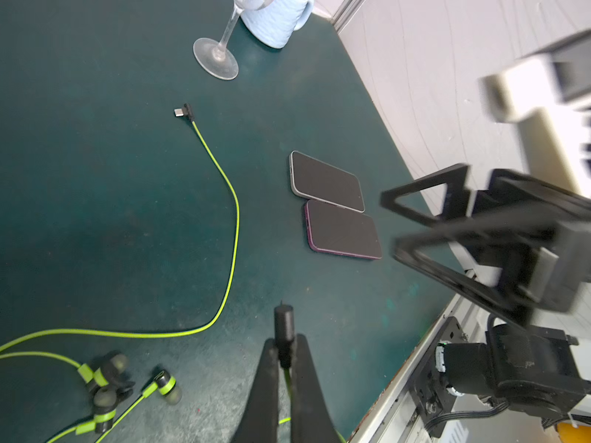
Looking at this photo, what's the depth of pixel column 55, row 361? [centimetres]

15.8cm

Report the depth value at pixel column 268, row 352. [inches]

3.4in

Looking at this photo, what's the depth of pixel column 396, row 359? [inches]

14.3in

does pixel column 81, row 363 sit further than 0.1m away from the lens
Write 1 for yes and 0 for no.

1

